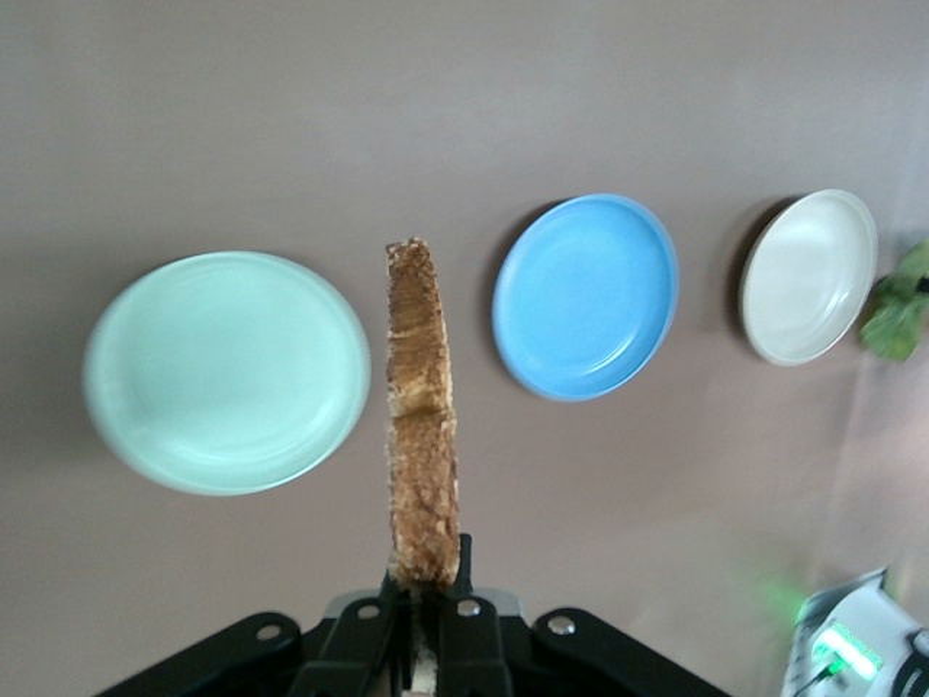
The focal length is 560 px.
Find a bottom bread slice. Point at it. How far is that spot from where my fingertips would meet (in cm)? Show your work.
Where the fingertips would meet: at (433, 567), depth ≈ 16.4 cm
Bottom bread slice: at (421, 439), depth ≈ 12.7 cm
Ahead = object depth − fingertip depth = 12.7 − 16.4 = -3.7 cm
Right of the fingertips ≈ 0.0 cm
Down from the fingertips ≈ -4.3 cm
Straight-line distance = √(ahead² + right² + down²) = √((-3.7)² + 0.0² + (-4.3)²) = 5.7 cm
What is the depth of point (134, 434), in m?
0.429
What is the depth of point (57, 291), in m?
0.399
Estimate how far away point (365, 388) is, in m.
0.490
